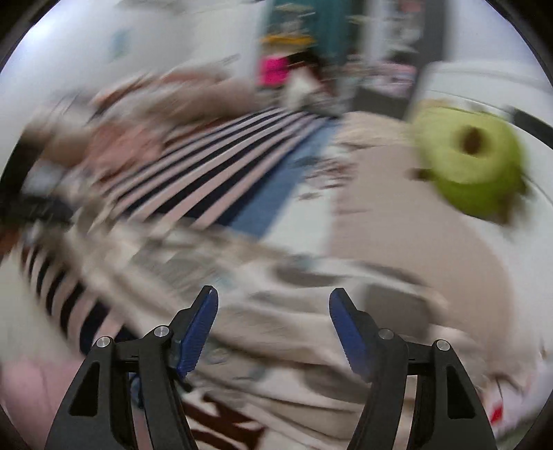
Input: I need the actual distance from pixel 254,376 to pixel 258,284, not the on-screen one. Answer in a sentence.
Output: The 3D distance between pixel 254,376 and pixel 258,284 comes to 11.9 centimeters.
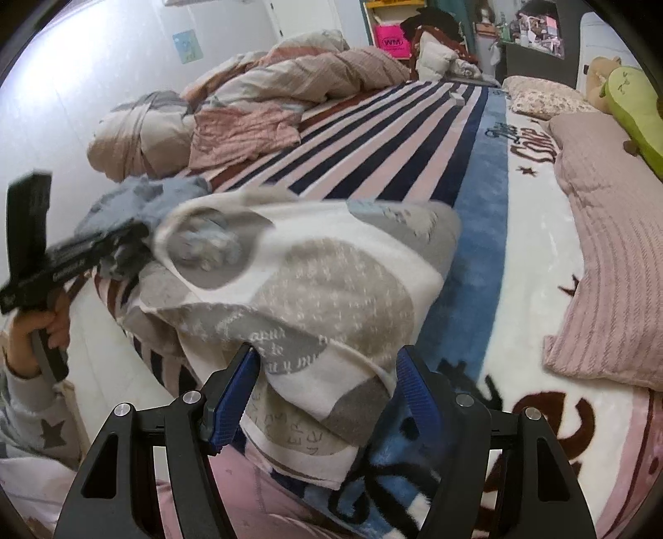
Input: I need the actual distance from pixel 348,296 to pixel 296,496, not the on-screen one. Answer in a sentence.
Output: The 3D distance between pixel 348,296 and pixel 296,496 comes to 16.3 centimeters.
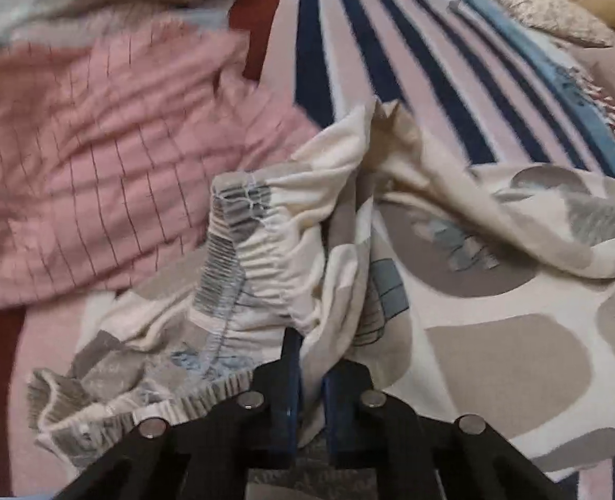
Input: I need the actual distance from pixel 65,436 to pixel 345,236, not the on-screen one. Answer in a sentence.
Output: The 3D distance between pixel 65,436 and pixel 345,236 comes to 15.9 centimeters.
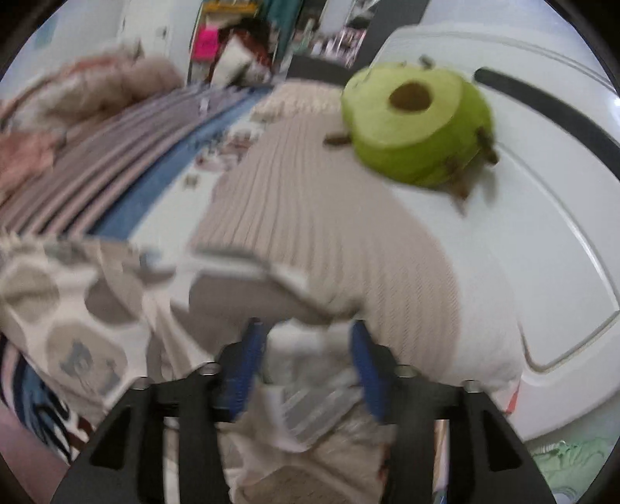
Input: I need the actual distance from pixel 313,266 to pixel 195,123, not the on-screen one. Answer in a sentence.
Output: The 3D distance between pixel 313,266 and pixel 195,123 comes to 66.3 centimeters.
